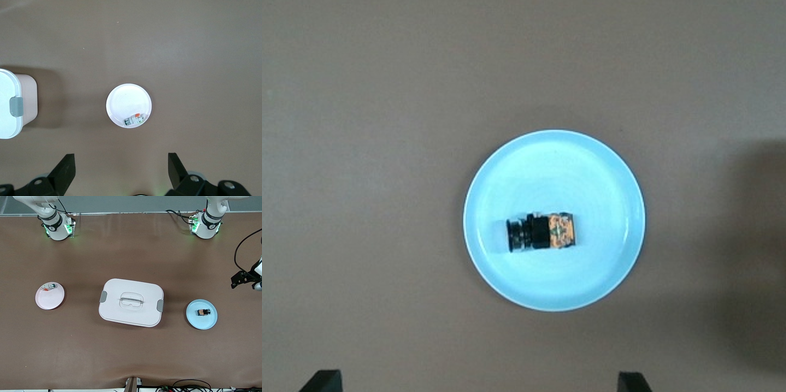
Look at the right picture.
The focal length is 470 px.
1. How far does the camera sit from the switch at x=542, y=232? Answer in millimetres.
467 mm
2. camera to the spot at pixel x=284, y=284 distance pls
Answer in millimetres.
478 mm
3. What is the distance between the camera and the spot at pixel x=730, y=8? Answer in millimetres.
512 mm
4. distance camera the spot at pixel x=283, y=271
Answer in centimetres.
47.9 cm
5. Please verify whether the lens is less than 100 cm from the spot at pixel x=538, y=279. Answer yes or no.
yes
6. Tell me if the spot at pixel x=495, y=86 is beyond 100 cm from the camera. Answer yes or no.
no
